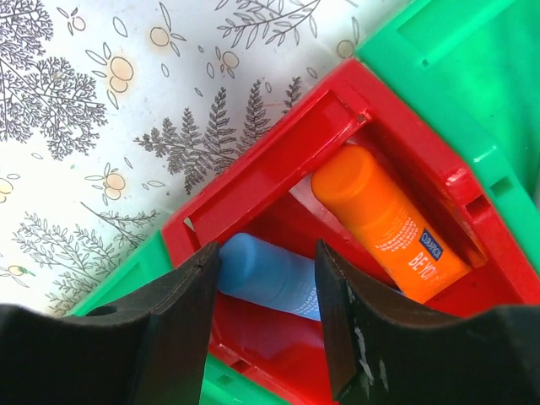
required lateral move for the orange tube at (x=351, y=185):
right
